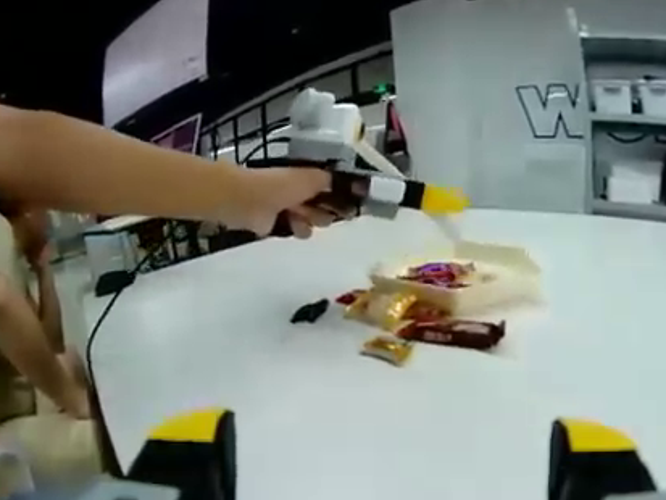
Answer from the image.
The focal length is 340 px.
Distance between the surface at column 578, row 120 and the surface at column 587, row 473 please
Give it in feet. Number only.
8.9
Calculate the distance from the surface at column 552, row 65 to the surface at column 565, row 133. Give it in feet. Number only.
1.8
Distance of the surface at column 578, row 120 from the lens in feet? Number only.
6.2
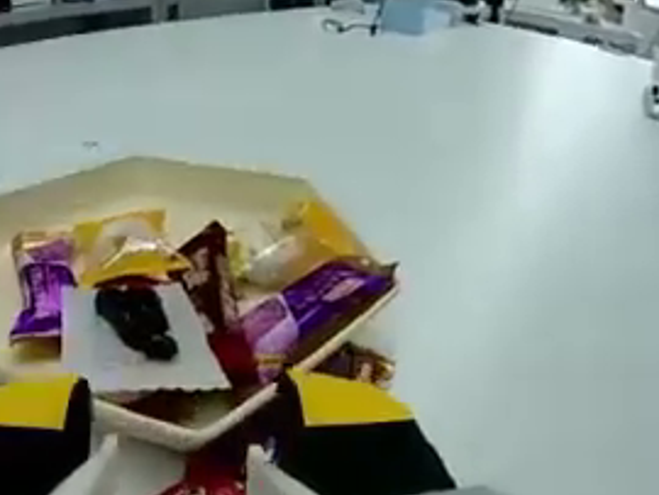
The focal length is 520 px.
Distance between the surface at column 360, row 408 and the surface at column 35, row 76 please
Give it in feet. Number only.
2.3
Calculate the distance from the surface at column 279, row 154 to the surface at column 10, row 364. Give it in feet. Number only.
1.0
Distance of the surface at column 589, row 106 from the lens in feet? Number only.
2.3
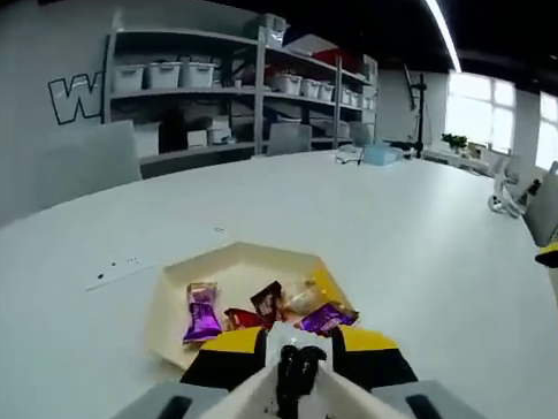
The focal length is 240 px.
Distance between the surface at column 191, row 99 and the surface at column 289, row 28 please
Give it in feet. Number only.
6.5
Calculate the distance from the surface at column 466, row 123 to the surface at column 195, row 53. Give it in feet. Number only.
17.1
Distance of the surface at column 418, row 153 from the lens in feet? Number only.
5.8
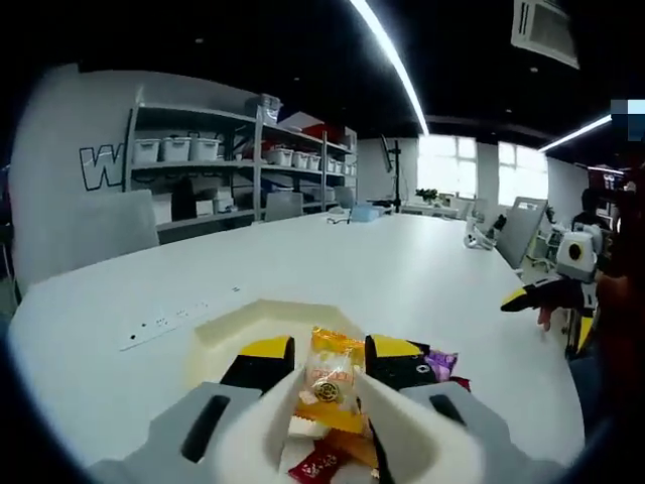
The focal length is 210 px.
Distance between the surface at column 311, row 275 and the surface at column 336, row 410 please
Give it in feet. Number only.
1.2
Calculate the distance from the surface at column 286, row 120 to the surface at column 326, row 413. Give it in feet. Number only.
12.8
Distance of the surface at column 311, row 275 from the lens in feet? Number only.
1.5
